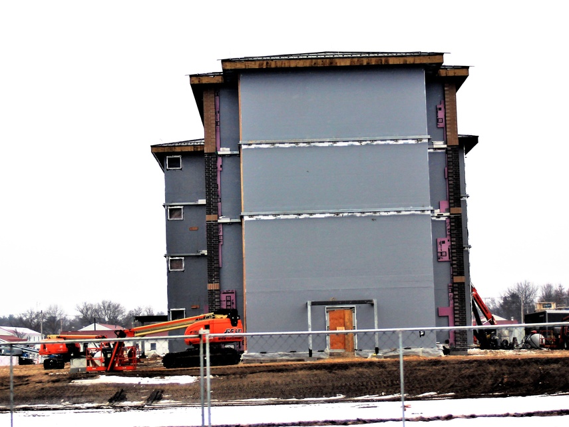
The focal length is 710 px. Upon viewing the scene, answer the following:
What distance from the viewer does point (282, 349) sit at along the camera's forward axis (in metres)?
35.2

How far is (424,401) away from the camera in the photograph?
18107mm

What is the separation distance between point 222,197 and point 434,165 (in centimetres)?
1158

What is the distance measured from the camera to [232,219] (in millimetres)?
38260

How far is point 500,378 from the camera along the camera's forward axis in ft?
70.7

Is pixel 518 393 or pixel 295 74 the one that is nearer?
pixel 518 393

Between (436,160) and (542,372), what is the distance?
709 inches

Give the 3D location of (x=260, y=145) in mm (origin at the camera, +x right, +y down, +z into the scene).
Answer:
(-1210, -3426, 35866)

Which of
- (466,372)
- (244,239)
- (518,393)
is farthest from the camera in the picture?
(244,239)

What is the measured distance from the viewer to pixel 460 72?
38170 millimetres

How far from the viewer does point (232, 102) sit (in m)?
38.4

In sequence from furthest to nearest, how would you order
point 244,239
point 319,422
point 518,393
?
point 244,239 > point 518,393 > point 319,422

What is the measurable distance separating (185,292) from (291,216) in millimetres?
12711

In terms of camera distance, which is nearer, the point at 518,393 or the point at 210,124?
the point at 518,393

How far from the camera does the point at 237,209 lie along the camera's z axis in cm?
3842

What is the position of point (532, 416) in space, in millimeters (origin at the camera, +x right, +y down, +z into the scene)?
(5302, 4335, 15230)

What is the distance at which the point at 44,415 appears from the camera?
691 inches

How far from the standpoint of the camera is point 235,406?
59.9ft

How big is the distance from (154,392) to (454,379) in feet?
29.6

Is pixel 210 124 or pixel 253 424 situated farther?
pixel 210 124

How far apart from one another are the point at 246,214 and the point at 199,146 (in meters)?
11.0

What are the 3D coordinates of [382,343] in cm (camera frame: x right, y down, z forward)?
(487, 642, 3520)

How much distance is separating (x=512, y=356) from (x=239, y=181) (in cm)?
1628
